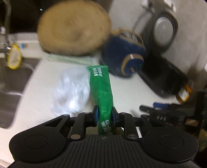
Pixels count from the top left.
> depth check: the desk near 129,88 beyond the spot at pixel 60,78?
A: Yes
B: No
A
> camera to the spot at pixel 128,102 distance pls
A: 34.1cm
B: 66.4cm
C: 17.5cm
A
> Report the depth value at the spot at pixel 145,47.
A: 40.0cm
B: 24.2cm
A
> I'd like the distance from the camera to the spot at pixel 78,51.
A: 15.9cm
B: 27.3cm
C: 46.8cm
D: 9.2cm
C
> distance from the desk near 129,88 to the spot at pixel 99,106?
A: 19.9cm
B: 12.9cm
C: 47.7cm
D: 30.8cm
D
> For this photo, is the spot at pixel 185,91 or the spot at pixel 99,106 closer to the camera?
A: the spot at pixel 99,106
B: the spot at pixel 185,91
A
